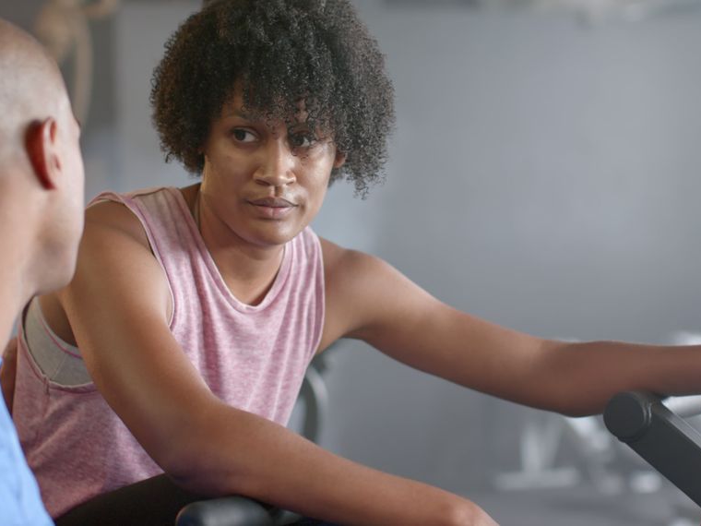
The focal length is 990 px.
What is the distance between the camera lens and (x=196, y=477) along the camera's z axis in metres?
1.08

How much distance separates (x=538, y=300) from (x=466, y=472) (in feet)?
2.31

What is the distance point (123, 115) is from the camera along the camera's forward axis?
11.0 ft

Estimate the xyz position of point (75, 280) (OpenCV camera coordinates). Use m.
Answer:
(-0.35, 0.02, 1.25)

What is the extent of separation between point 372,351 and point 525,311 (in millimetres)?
607

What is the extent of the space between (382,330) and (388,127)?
33 centimetres

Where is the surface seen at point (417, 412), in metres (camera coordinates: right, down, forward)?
(0.25, 0.55, 3.70)

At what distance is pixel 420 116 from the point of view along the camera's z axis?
359 centimetres

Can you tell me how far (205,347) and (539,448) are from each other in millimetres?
2557

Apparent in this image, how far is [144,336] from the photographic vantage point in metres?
1.16

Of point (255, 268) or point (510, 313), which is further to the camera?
point (510, 313)

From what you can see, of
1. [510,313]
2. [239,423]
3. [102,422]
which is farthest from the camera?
[510,313]

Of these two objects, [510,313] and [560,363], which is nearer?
[560,363]

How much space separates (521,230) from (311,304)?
2.30m

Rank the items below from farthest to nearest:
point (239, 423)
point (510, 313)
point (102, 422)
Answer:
point (510, 313) > point (102, 422) > point (239, 423)

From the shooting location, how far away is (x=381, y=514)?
1.05 m

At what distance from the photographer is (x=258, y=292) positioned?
5.01 feet

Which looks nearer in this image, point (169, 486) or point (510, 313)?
point (169, 486)

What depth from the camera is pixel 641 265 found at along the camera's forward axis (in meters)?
3.83

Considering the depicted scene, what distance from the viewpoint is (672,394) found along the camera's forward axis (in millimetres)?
1396

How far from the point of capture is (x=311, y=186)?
1439mm

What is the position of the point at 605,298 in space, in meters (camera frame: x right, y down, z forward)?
(0.97, 0.14, 3.83)

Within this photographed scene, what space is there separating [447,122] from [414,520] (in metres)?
2.70
